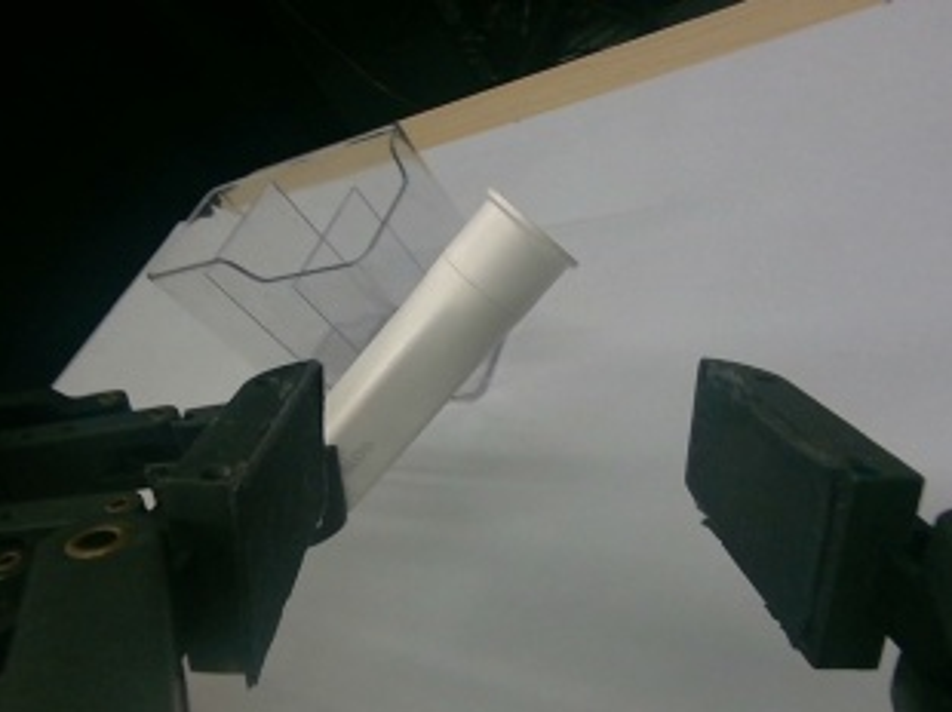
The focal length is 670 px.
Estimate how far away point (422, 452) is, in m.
0.287
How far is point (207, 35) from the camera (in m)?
1.387
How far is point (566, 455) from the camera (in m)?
0.245
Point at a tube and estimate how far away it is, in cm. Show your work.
Pixel: (437, 342)
Endpoints: (340, 458), (533, 227)
Apparent span = √((533 − 340)² + (458 − 227)²) = 301 px
Real span ≈ 6.8 cm
Depth = focal length × real span / apparent span = 670 × 6.8 / 301 = 15.1 cm
